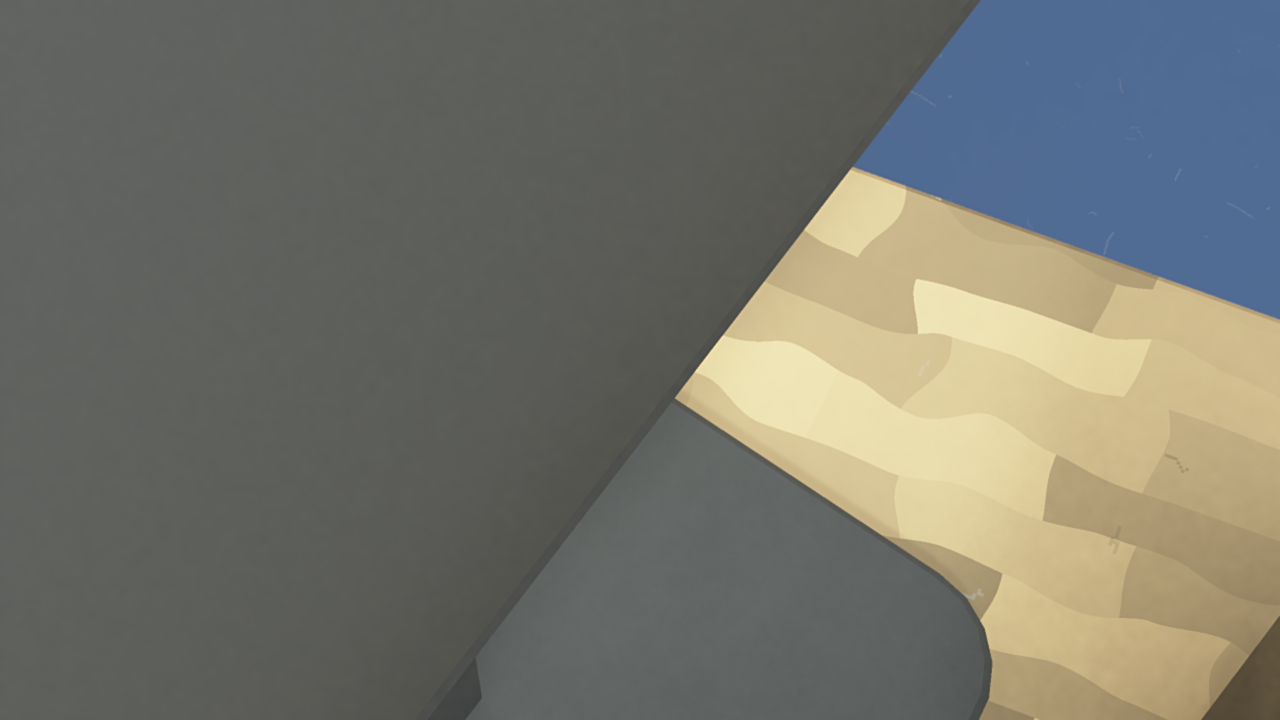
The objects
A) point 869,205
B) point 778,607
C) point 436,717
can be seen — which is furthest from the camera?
point 869,205

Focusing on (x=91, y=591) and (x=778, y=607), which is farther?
(x=778, y=607)

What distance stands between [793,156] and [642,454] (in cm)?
12.5

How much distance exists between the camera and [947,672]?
1.898 ft

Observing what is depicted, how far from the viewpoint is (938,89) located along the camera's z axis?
4.507 feet

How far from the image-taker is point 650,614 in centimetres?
58.3

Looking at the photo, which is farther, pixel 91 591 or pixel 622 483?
pixel 622 483

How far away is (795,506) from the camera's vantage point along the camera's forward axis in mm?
593

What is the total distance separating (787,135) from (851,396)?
0.147 m

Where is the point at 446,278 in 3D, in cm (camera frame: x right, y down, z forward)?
(-2.6, -1.1, 35.7)

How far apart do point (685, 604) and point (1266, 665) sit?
0.436 ft

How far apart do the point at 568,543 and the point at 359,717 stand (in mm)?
144

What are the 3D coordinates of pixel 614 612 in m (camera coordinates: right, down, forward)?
(-0.006, 0.055, 0.583)

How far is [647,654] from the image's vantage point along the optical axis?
1.902ft

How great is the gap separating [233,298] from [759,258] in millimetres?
231

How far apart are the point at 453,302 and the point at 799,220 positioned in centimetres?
17.5

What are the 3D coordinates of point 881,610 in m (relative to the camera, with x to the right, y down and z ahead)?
(0.053, 0.055, 0.584)

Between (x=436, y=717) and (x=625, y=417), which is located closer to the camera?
(x=625, y=417)

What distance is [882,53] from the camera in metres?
0.507

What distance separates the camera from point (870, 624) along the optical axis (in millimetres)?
583

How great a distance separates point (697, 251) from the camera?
1.540 ft

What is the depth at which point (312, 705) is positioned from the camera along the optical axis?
421mm

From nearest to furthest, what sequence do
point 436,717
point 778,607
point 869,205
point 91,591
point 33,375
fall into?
1. point 33,375
2. point 91,591
3. point 436,717
4. point 778,607
5. point 869,205
